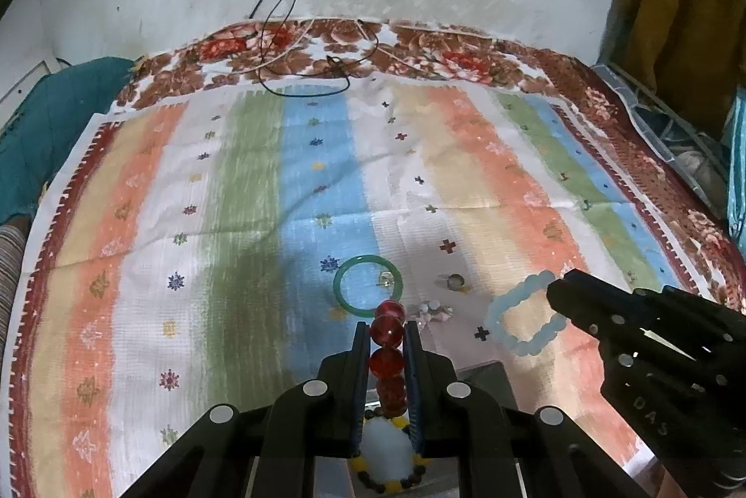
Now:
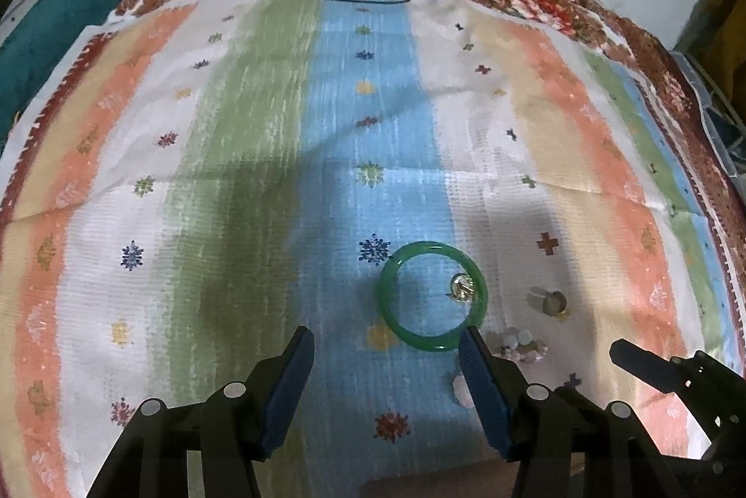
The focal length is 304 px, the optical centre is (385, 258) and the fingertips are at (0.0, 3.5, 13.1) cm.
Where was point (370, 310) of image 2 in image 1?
[329, 298]
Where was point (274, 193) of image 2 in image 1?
[267, 238]
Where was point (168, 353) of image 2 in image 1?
[205, 336]
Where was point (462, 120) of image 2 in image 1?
[383, 177]
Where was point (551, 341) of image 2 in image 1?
[456, 306]
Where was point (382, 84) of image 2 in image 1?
[329, 161]
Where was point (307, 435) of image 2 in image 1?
[295, 375]
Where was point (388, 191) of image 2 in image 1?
[336, 230]
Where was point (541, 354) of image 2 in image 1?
[448, 314]
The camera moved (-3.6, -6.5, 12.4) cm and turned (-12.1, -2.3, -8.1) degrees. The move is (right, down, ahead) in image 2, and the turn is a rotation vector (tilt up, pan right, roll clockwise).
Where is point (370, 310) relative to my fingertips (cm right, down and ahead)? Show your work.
In image 1: (329, 298)
Lens distortion: small
With the camera's turn undone = (329, 298) rotated by (12.1, 2.3, 8.1) degrees = (341, 226)
Shift in y = 226 - 310 = -84 px
Pixels from centre = 226 - 258 = -32 px
Depth = (focal length × move down - pixels from centre × move ahead) / shift = (304 × (-6.5) - (-32) × 12.4) / (-84) = (-1976 - (-396.8)) / (-84) = -1579.2 / (-84) = 18.8 cm
Right of the camera = (x - centre x) × depth / focal length = (370 - 385) × 18.8 / 304 = -0.9 cm
Down from the camera = (y - centre y) × depth / focal length = (310 - 258) × 18.8 / 304 = 3.2 cm
From the fingertips = (right, down, depth) - fingertips = (-0.9, 3.2, 18.8) - (0.0, 3.5, 13.1) = (-0.9, -0.3, 5.7) cm
Would closing now pinch that exact spot? no
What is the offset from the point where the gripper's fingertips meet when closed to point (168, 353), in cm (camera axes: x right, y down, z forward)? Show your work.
In image 1: (205, 336)
Lens distortion: too large to triangulate
Estimated depth ≈ 15.1 cm
Right of the camera ≈ -13.9 cm
Down from the camera ≈ 6.1 cm
From the fingertips = (right, down, depth) - fingertips = (-13.9, 6.1, 15.1) - (0.0, 3.5, 13.1) = (-13.9, 2.6, 2.0) cm
Would closing now pinch that exact spot? no
